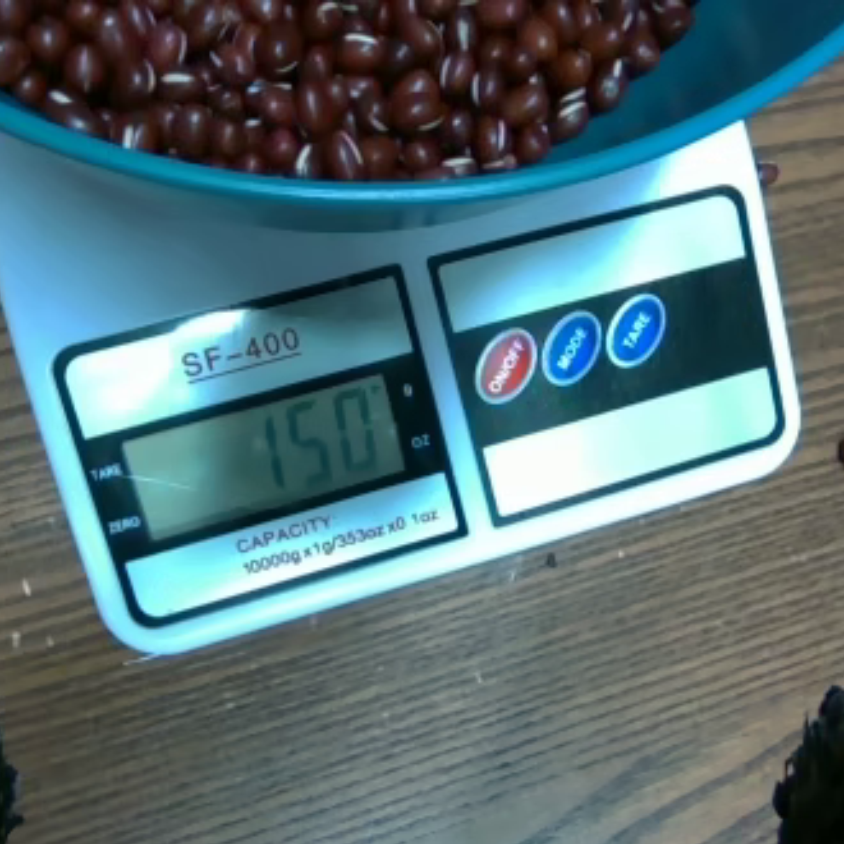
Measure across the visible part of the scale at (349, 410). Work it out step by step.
True size ≈ 15.1 cm
Opposite edges: (30, 394), (758, 188)
Size in the image = √((758 − 30)² + (394 − 188)²) = 757 px
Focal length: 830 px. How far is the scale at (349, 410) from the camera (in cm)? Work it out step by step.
Distance = focal length × true size ÷ size in the image = 830 × 15.1 ÷ 757 = 16.6 cm
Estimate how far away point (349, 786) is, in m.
0.18
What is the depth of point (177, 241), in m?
0.15
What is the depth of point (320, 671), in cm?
18.0
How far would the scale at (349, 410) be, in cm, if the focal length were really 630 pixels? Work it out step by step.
Distance = focal length × true size ÷ size in the image = 630 × 15.1 ÷ 757 = 12.6 cm
